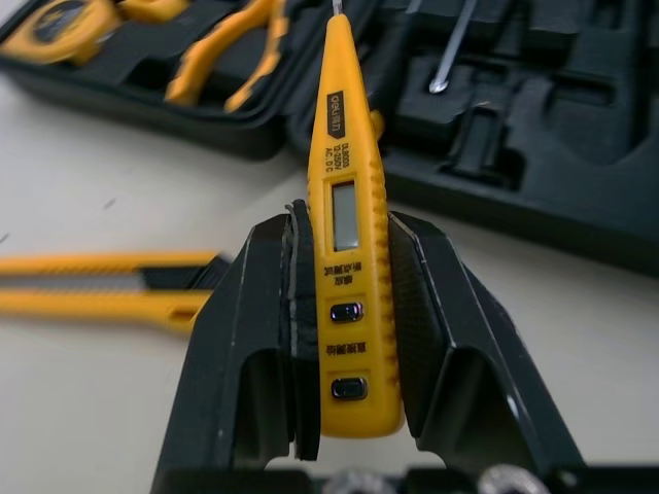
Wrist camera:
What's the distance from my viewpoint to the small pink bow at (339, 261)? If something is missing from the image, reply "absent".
absent

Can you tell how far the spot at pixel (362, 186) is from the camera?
3.4 in

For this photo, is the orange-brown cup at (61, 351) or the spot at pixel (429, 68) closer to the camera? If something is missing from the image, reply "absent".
absent

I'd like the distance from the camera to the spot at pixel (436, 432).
2.5 in

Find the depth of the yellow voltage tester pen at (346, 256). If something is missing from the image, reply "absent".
3.1 in

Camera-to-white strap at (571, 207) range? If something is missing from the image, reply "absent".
absent

